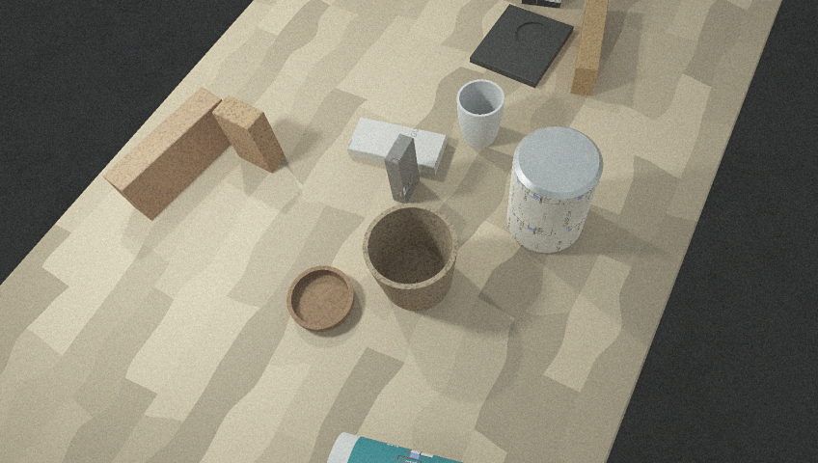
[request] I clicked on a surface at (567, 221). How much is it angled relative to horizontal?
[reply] 90 deg
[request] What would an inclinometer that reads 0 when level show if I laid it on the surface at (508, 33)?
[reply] 0 deg
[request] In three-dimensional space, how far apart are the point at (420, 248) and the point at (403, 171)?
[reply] 78 mm
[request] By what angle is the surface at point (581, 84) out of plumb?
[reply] 0 deg
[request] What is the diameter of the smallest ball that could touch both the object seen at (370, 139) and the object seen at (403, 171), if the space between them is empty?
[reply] 8 mm
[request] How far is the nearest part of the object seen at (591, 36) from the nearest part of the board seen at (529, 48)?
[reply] 9 mm
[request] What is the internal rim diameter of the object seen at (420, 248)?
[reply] 74 mm
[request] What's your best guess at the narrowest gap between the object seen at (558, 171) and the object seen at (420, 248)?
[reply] 61 mm
